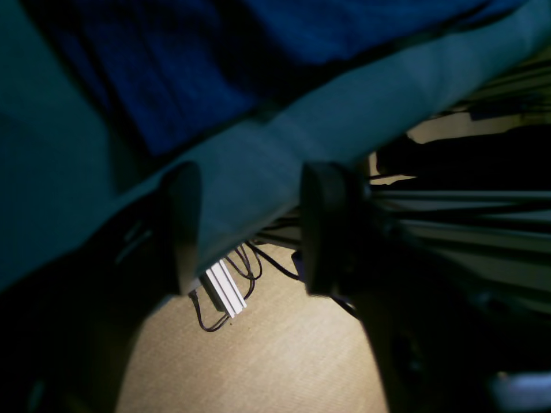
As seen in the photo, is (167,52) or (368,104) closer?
(167,52)

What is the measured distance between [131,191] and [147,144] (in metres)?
0.019

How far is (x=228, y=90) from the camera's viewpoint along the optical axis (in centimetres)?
13.7

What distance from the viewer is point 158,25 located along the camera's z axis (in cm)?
11.9

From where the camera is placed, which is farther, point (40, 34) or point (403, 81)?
point (403, 81)

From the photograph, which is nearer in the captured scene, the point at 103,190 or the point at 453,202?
the point at 103,190

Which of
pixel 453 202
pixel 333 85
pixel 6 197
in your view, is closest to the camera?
pixel 6 197

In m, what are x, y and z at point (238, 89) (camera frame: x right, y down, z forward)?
(-0.017, -0.052, 0.140)

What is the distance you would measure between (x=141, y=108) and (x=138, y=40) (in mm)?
25

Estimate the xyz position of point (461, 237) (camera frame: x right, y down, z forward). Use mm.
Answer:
(140, 23, 245)

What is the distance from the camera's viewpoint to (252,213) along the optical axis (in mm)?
151

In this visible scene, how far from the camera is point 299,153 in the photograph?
0.164m

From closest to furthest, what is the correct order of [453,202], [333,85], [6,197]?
[6,197], [333,85], [453,202]

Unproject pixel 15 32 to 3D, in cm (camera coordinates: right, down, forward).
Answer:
(-8.6, -5.8, 9.8)

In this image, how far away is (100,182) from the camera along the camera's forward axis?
11.4 cm

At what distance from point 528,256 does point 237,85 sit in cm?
22.0

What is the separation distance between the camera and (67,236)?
10.9 centimetres

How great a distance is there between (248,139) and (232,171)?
1.7 centimetres

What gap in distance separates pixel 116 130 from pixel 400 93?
17.3cm

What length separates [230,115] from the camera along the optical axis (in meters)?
0.139

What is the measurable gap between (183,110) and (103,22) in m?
0.040

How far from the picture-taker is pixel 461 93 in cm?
25.1

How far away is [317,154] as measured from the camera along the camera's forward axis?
6.72 inches
